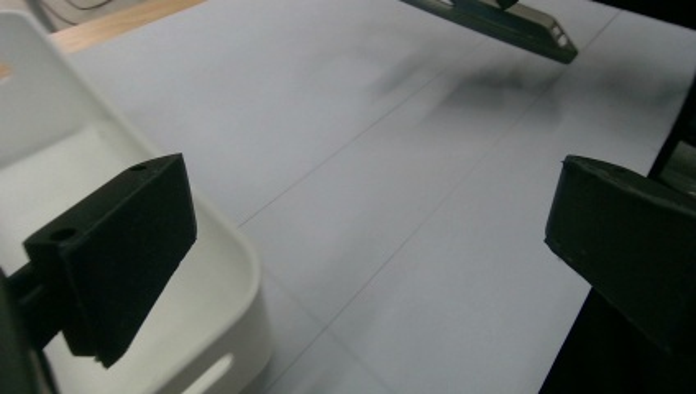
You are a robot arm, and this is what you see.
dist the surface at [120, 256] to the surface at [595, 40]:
527 mm
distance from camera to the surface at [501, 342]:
207 mm
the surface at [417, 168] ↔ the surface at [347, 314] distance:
132 mm
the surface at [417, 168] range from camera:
287 mm
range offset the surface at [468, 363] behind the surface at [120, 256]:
135 mm
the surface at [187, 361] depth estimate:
108 mm
